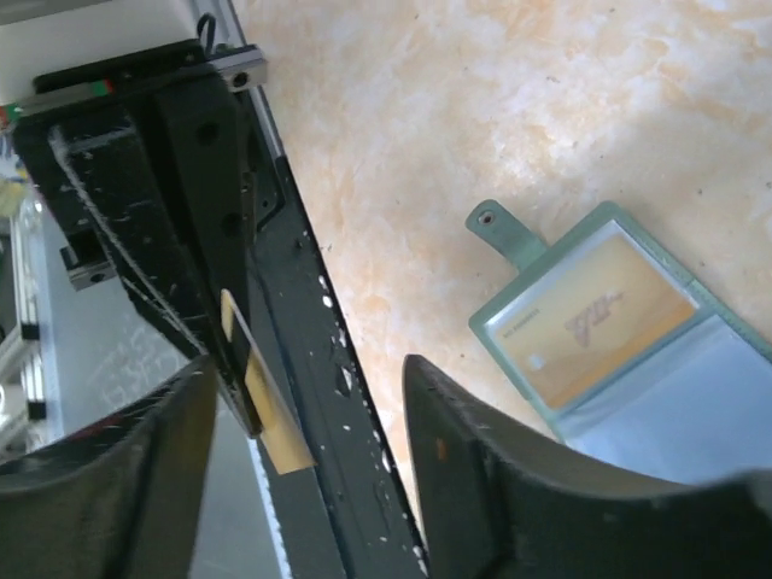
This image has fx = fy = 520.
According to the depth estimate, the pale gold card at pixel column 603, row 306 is 268 mm from the camera.
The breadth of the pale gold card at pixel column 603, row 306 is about 59 mm.
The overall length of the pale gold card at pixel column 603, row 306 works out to 86 mm.
